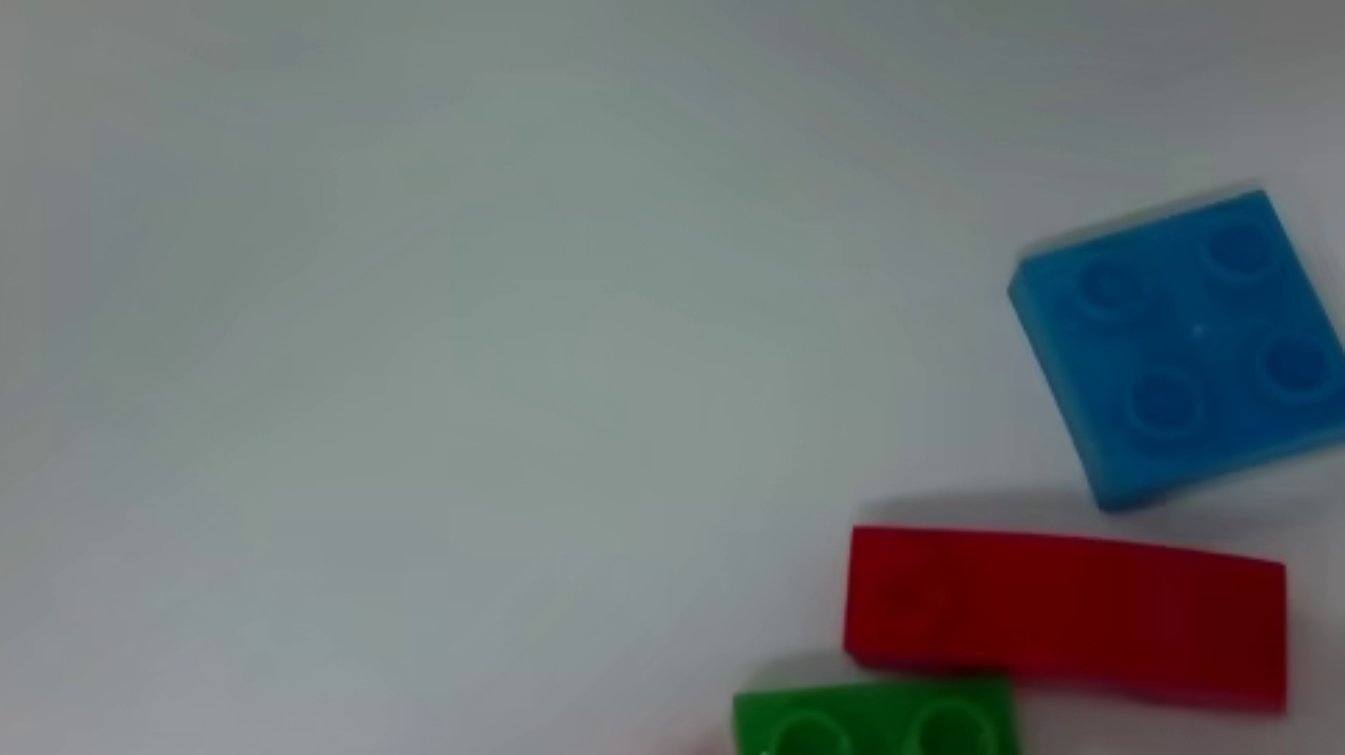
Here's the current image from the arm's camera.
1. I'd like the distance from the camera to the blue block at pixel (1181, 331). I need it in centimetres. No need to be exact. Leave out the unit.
21
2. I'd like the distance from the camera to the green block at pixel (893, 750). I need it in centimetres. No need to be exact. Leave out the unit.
20
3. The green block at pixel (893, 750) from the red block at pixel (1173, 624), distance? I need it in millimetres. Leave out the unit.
35
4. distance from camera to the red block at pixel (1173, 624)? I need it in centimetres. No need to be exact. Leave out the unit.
20
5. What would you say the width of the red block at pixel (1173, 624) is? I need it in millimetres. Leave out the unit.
17
